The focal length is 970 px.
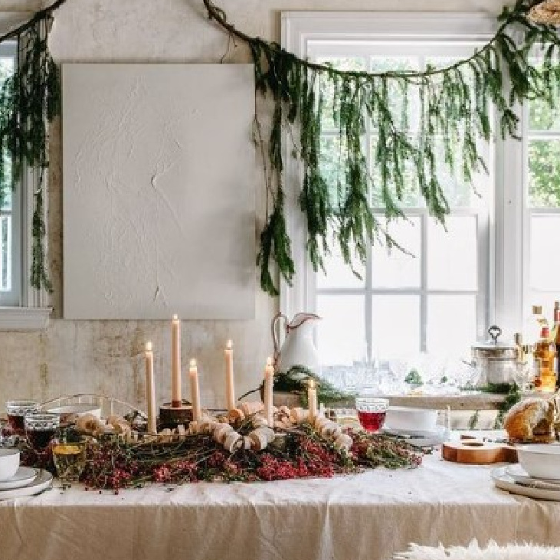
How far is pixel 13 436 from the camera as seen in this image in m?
2.46

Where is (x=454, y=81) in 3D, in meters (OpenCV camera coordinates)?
(0.75, -0.85, 4.20)

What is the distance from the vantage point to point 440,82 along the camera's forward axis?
421cm

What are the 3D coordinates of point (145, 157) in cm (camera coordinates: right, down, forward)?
(-57, -52, 417)

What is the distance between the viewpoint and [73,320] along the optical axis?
13.8ft

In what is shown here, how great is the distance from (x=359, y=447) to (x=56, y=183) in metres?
2.28

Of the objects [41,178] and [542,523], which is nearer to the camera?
[542,523]

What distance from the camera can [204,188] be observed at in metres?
4.18

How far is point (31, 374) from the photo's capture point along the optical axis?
420 centimetres

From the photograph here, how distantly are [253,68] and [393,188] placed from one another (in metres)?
0.80

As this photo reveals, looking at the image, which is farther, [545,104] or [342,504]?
[545,104]

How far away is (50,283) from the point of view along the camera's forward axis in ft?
13.7

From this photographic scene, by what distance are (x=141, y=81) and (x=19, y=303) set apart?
1.10 m

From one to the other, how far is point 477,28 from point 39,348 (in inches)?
92.1

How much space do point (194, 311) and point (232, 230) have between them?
1.27 feet

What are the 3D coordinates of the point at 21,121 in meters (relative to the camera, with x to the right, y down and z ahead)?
(-1.10, -0.67, 4.15)

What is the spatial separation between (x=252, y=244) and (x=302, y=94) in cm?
67

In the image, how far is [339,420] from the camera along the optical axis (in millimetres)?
2772

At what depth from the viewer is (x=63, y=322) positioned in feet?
13.8

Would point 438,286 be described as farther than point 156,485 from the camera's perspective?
Yes

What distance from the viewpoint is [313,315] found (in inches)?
159
